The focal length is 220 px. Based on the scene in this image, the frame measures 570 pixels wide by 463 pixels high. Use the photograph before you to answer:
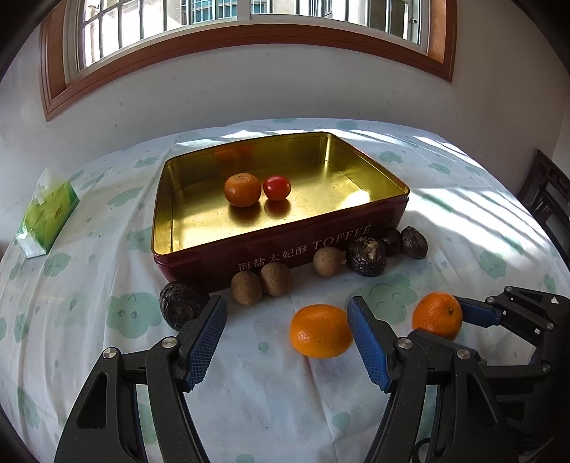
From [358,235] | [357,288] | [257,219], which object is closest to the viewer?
[357,288]

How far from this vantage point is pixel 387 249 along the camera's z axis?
18.8cm

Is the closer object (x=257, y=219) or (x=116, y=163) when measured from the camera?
(x=257, y=219)

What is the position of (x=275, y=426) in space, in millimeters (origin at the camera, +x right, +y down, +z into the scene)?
(-7, 113, 99)

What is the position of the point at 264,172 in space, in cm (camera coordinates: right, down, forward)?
(-3.2, -9.7, 29.7)

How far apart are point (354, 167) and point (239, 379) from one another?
0.879 ft

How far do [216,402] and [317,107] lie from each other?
2.352ft

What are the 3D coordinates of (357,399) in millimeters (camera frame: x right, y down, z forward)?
(46, 102, 110)

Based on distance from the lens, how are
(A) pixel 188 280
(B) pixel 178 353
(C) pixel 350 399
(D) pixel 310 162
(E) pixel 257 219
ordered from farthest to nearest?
(D) pixel 310 162, (E) pixel 257 219, (A) pixel 188 280, (C) pixel 350 399, (B) pixel 178 353

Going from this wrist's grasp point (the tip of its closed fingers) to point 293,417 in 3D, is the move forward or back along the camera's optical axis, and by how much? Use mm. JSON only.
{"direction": "back", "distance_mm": 28}

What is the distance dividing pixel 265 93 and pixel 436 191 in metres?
0.521

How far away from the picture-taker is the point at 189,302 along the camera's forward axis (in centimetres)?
13.3

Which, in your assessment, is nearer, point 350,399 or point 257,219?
point 350,399

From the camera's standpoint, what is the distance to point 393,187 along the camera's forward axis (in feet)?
0.688

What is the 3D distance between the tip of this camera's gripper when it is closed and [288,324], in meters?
0.032

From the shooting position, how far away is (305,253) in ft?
0.583

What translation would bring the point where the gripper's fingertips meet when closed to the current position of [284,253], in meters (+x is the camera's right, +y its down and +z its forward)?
(-0.001, -0.026, 0.037)

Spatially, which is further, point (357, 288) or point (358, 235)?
point (358, 235)

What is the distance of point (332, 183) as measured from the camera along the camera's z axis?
0.916ft

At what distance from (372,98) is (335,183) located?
0.540m

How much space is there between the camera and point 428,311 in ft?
0.392

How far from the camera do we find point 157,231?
0.155m

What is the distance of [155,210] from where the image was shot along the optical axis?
160 millimetres

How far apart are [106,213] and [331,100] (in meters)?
0.655

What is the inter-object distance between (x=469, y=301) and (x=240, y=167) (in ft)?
0.996

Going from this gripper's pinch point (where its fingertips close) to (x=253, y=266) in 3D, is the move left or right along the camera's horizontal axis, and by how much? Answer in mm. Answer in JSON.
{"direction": "left", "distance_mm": 25}

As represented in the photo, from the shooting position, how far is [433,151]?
0.420 meters
